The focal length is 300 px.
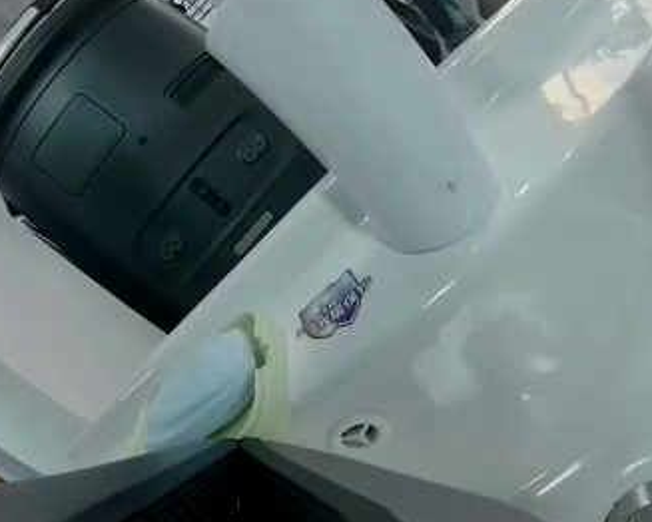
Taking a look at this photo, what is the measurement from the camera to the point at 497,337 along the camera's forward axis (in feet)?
0.384

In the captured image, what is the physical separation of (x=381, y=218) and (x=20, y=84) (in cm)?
66.4

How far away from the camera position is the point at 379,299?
0.419 feet

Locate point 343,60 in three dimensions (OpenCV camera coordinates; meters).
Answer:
(0.008, -0.061, 0.086)

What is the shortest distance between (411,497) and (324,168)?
57.5cm

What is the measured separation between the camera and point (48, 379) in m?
0.234

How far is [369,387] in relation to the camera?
12.0 centimetres

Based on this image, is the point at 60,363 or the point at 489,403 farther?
the point at 60,363

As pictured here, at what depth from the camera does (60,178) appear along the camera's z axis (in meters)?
0.395

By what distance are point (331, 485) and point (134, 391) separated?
0.214m

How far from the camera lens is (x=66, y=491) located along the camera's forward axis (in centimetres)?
4.2

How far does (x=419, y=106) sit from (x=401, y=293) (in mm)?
68

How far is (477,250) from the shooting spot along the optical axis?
0.372 feet

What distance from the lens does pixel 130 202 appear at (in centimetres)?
45.3

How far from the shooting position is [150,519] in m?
0.047

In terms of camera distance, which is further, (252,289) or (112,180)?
(112,180)

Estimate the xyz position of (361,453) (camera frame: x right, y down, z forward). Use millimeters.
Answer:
(20, 88, 126)

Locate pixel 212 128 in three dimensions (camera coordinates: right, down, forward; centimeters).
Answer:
(-19.0, -24.1, 49.1)

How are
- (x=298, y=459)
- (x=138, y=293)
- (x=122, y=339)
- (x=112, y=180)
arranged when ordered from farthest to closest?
(x=138, y=293) → (x=112, y=180) → (x=122, y=339) → (x=298, y=459)

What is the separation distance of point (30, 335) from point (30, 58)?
0.501m

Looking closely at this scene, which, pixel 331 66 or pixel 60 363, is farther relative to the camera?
pixel 60 363

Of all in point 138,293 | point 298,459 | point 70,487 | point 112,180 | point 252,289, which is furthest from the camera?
point 138,293

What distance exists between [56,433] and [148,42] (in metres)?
0.650
